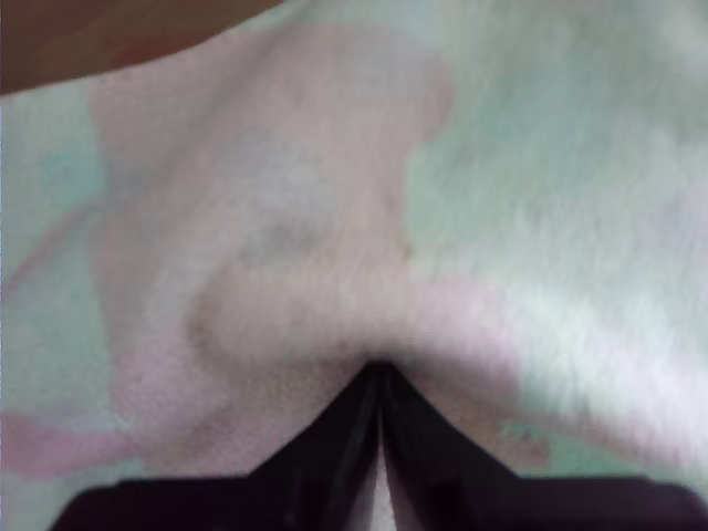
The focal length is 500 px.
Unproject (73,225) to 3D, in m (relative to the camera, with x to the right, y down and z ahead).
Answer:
(-0.078, -0.013, 0.137)

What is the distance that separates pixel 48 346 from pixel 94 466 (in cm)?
3.4

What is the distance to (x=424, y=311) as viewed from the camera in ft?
0.411

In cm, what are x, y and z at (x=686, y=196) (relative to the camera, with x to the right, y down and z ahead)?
(8.4, -2.0, 13.1)

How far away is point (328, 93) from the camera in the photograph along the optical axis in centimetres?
13.5

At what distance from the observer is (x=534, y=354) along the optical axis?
122mm

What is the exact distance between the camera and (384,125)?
0.135m

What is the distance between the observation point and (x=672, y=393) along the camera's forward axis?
124mm

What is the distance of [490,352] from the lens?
0.403 feet

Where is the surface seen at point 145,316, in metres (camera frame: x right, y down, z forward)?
(-0.056, 0.012, 0.130)

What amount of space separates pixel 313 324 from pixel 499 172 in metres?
0.063

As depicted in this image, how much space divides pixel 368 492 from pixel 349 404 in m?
0.022

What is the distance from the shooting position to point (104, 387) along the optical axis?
0.428 feet

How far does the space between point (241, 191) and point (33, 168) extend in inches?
2.24

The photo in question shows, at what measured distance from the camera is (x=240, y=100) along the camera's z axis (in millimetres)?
135

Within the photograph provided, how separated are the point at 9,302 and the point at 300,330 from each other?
0.257 feet

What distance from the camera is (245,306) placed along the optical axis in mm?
128

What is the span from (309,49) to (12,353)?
4.43 inches
